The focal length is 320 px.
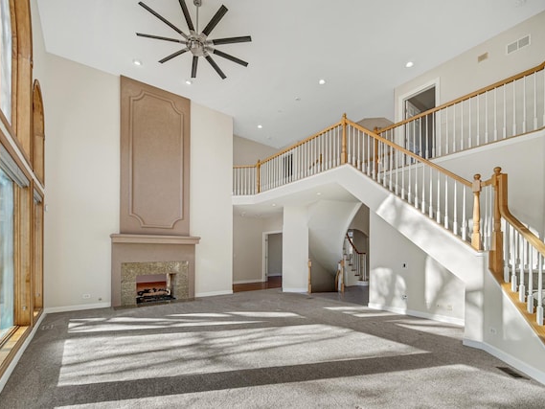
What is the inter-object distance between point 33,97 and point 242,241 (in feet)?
25.8

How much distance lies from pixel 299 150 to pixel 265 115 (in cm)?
143

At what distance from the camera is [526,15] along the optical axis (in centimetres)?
506

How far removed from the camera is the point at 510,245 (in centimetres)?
369

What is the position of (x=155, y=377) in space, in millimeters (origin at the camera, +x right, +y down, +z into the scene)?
(-1098, 1635, 3041)

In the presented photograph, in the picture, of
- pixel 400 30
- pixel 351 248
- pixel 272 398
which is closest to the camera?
pixel 272 398

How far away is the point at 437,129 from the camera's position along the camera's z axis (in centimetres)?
625

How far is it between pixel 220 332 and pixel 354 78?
5936 millimetres

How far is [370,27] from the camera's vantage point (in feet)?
17.7

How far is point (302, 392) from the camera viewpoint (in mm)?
2697

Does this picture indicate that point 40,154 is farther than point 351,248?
No

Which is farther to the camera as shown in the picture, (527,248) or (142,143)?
(142,143)

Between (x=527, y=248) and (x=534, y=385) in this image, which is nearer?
(x=534, y=385)

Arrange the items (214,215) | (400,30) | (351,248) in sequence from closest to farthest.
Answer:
(400,30) → (214,215) → (351,248)

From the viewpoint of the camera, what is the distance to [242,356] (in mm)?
3575

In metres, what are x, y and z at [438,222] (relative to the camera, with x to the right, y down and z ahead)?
(2.36, 0.26, 4.42)

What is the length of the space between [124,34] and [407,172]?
5.77 metres

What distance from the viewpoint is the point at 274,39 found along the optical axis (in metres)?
5.87

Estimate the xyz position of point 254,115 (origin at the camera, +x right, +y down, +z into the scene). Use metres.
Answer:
(-0.52, -2.62, 9.37)

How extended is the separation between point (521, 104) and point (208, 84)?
246 inches

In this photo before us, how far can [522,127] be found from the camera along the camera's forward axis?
490cm

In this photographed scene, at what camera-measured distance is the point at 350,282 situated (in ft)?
36.5

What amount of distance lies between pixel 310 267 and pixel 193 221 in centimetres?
363
